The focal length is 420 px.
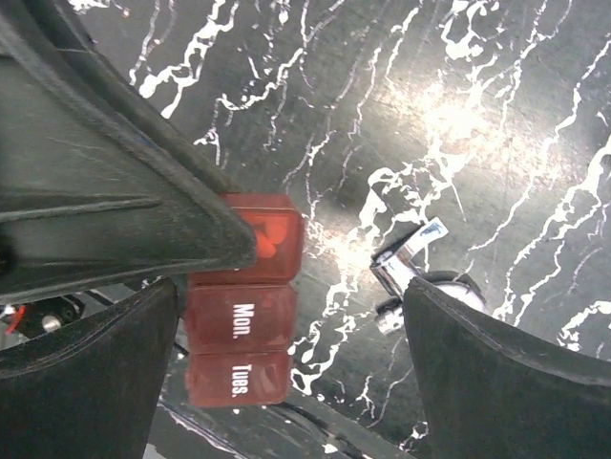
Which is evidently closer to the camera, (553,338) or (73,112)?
(73,112)

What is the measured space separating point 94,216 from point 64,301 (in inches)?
14.49

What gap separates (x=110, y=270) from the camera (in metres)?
0.12

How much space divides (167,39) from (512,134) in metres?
0.29

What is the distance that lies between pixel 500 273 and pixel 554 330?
0.06 meters

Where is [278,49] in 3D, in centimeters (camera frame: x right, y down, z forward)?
(-2.2, -14.4, 33.2)

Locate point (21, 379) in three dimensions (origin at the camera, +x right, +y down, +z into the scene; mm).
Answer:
(-45, 24, 63)

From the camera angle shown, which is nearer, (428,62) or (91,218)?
(91,218)

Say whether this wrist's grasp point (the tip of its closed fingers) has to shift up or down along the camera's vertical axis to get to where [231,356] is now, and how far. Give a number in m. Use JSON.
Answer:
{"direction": "down", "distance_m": 0.027}

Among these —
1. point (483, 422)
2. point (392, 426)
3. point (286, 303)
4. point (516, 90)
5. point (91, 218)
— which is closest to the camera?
point (483, 422)

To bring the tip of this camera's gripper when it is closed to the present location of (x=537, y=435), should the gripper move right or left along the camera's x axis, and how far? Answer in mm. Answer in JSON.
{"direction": "right", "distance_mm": 44}

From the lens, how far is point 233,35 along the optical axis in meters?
0.34

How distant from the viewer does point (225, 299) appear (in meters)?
0.15

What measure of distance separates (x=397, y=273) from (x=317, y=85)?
0.16 m

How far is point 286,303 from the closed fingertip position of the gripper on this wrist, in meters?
0.007

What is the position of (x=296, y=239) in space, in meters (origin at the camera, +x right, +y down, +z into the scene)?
(-0.003, 0.004, 0.144)

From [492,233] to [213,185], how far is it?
0.25 m

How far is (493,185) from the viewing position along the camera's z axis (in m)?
0.32

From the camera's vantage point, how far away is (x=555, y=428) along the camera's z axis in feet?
0.21

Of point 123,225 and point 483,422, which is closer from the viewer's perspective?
point 483,422

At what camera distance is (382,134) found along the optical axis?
1.080ft

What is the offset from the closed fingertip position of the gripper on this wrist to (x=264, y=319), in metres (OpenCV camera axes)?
(-0.009, 0.013, 0.003)

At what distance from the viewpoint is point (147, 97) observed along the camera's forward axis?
1.187ft

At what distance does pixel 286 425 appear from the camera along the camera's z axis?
39.9 cm

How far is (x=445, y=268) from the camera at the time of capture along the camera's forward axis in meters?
0.34

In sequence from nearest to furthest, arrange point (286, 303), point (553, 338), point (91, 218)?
1. point (91, 218)
2. point (286, 303)
3. point (553, 338)

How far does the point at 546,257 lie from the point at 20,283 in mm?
339
